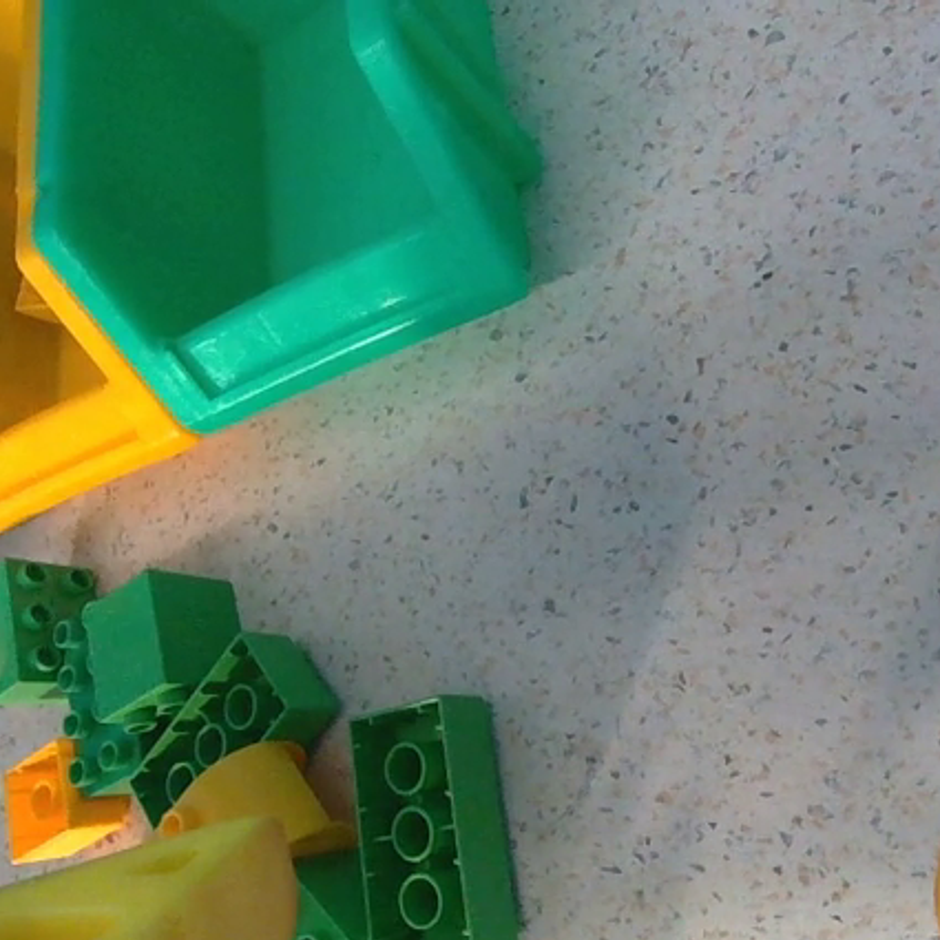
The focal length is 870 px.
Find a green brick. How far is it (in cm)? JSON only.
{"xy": [436, 861], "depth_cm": 21.5}
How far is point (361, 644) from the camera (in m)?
0.261
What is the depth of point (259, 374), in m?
0.249
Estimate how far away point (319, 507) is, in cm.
27.9
